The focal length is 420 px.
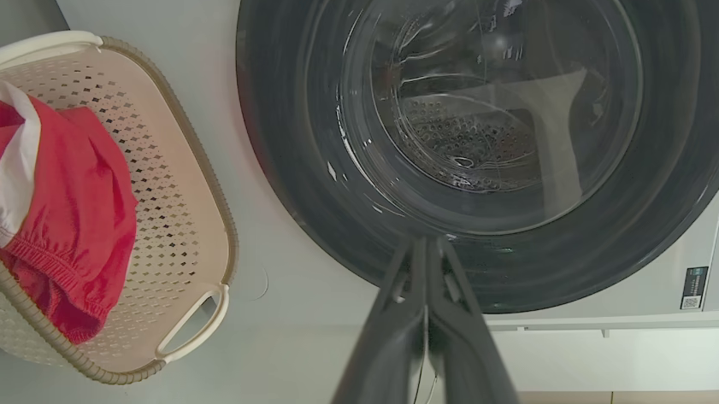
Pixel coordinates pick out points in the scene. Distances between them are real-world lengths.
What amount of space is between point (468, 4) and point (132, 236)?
42.1 centimetres

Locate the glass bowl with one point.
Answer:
(483, 76)

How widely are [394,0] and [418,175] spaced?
0.19m

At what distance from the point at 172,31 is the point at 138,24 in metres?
0.04

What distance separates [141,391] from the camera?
0.56 m

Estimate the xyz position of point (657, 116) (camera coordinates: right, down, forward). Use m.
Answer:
(0.274, -0.080, 0.344)

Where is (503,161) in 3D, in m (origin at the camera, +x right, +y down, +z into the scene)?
(0.165, -0.046, 0.457)

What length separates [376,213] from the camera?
0.46 m

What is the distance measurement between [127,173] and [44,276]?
13.8 centimetres

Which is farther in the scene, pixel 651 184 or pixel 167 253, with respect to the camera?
pixel 167 253

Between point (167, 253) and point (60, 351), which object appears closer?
point (60, 351)

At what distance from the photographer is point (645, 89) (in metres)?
0.35

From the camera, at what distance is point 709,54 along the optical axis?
29.3 cm

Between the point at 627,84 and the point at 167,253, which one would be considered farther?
the point at 167,253

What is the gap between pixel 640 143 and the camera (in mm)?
359

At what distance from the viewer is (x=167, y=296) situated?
0.51 meters

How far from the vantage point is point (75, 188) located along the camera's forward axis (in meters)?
0.39

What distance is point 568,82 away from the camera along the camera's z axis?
0.40 m
